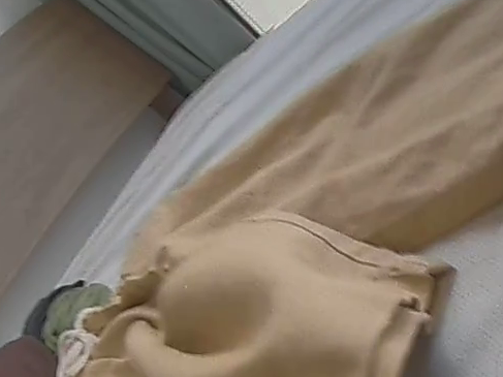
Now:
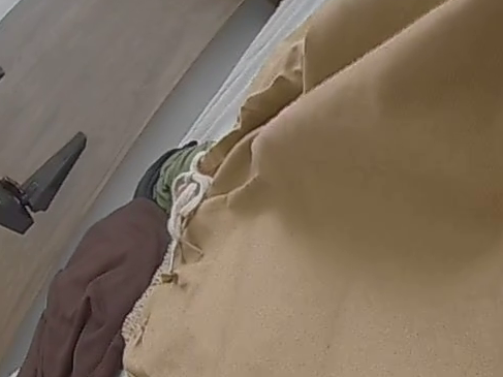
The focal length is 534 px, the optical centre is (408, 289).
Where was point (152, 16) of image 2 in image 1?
[44, 132]
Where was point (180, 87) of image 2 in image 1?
[70, 205]
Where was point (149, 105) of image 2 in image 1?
[39, 224]
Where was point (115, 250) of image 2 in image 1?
out of view
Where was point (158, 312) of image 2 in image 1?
out of view
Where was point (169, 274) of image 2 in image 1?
out of view
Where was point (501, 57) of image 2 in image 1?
out of view
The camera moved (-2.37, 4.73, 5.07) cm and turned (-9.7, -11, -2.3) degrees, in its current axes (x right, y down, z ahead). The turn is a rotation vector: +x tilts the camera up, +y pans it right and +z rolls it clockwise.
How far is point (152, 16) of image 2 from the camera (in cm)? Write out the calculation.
Match in image 1: (44, 132)
Lens distortion: too large to triangulate
Depth by eye ≈ 107.0 cm
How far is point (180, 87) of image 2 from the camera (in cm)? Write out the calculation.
Match in image 1: (70, 205)
Lens distortion: too large to triangulate
Depth by eye ≈ 110.5 cm
